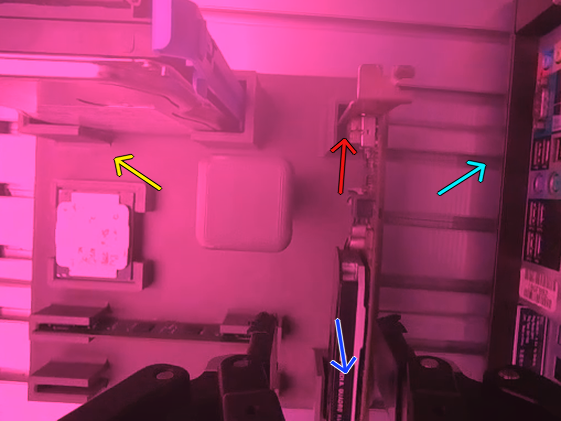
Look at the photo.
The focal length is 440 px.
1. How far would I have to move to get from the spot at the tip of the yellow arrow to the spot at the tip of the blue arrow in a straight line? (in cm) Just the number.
18.5
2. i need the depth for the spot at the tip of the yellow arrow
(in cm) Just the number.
27.4
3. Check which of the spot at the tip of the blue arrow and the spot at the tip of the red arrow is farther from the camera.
spot at the tip of the red arrow
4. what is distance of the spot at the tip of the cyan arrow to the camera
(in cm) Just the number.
26.6
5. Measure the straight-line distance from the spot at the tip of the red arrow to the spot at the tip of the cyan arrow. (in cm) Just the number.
9.3
